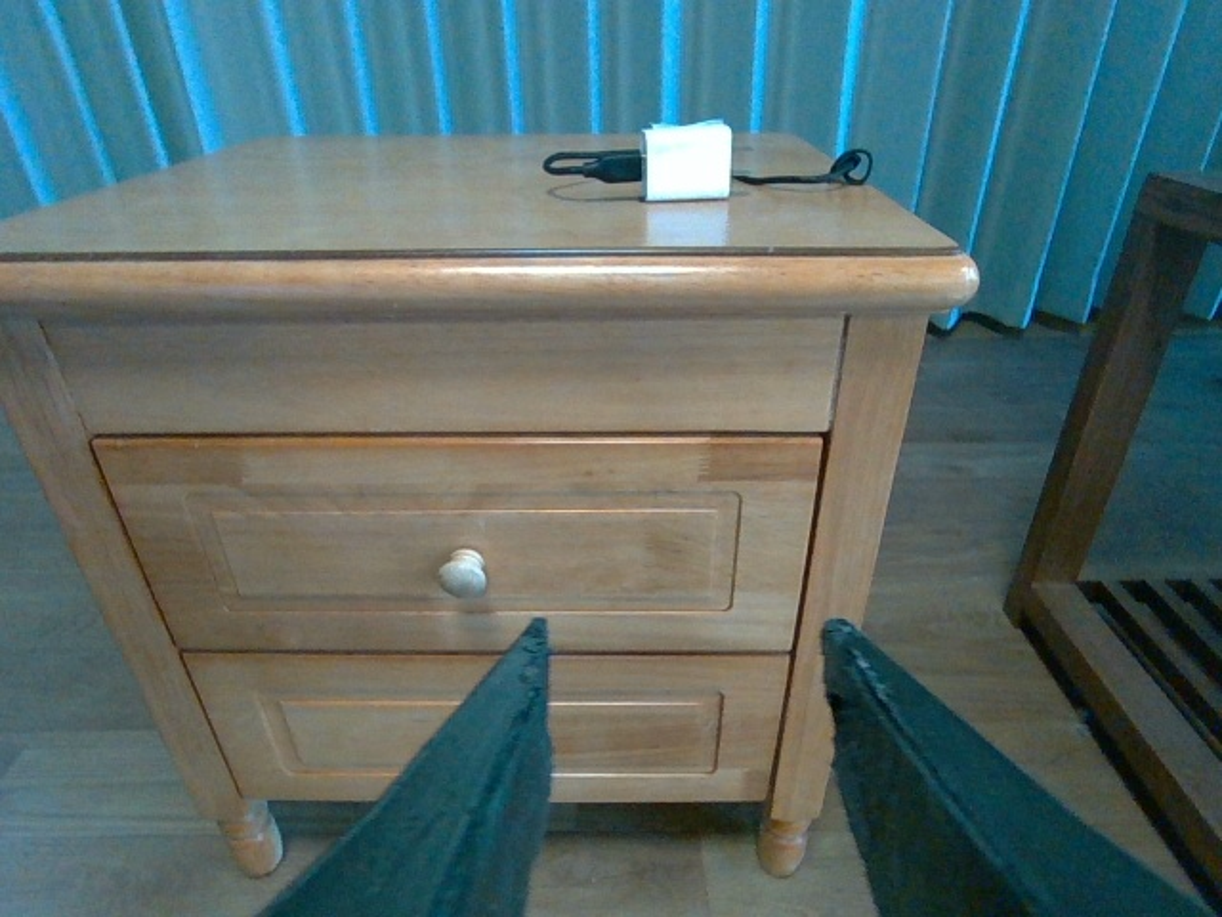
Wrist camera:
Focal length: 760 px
Would tapping the honey-coloured wooden dresser from the right move it closer to the middle of the image?
(A) yes
(B) no
(B) no
With sorted(objs, key=lambda o: -o.x), would the honey-coloured wooden dresser appear after or before a detection at the image's centre column?
(A) before
(B) after
(B) after
